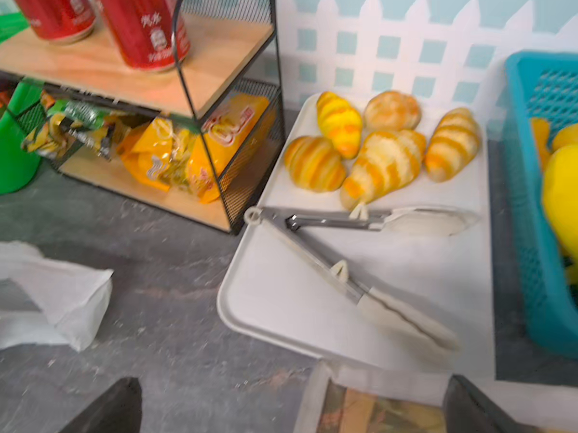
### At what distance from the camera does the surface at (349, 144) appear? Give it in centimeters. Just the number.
43.2

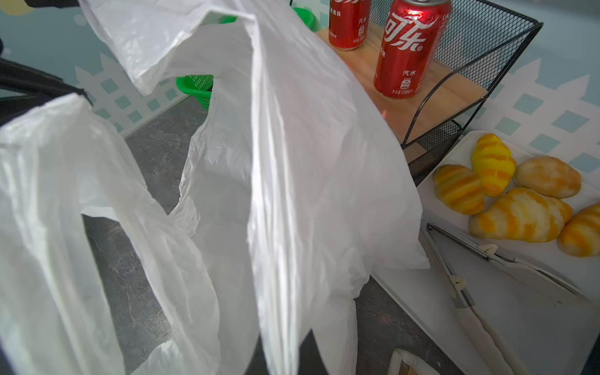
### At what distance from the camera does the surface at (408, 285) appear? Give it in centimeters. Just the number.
36.8

